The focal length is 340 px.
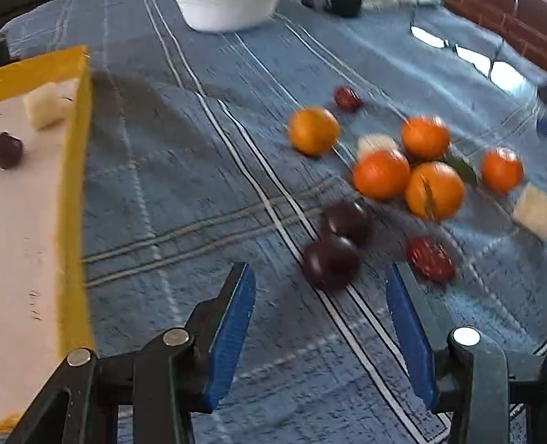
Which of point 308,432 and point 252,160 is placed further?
point 252,160

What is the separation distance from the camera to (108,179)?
21.2cm

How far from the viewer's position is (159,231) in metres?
0.190

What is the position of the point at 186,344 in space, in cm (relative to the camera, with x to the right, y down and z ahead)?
(-2.2, 3.0, 7.9)

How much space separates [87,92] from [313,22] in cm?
29.6

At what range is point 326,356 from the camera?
5.80 inches

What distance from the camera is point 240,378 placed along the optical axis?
0.141m

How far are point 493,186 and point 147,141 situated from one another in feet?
0.847

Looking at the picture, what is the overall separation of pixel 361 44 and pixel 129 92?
10.49 inches

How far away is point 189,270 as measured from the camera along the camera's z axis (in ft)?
0.576

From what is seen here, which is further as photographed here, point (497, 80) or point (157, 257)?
point (497, 80)

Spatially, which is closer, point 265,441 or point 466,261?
point 265,441

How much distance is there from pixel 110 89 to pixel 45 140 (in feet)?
0.276

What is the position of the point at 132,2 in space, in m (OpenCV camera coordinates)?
(-0.256, -0.358, 0.459)

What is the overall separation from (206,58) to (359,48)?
0.579 ft

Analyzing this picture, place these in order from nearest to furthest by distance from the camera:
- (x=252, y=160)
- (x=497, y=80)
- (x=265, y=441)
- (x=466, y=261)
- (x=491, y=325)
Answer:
(x=265, y=441), (x=491, y=325), (x=466, y=261), (x=252, y=160), (x=497, y=80)

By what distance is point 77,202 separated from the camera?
0.579 ft

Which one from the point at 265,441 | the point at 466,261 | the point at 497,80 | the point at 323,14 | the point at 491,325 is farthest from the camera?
the point at 323,14

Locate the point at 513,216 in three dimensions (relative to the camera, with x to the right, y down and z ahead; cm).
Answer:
(16.6, 0.0, 19.5)

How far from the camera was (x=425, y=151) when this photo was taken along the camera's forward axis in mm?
221

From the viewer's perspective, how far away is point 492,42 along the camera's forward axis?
39.4 cm

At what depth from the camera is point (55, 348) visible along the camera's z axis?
5.48 inches

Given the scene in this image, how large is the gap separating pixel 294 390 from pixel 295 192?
118 millimetres
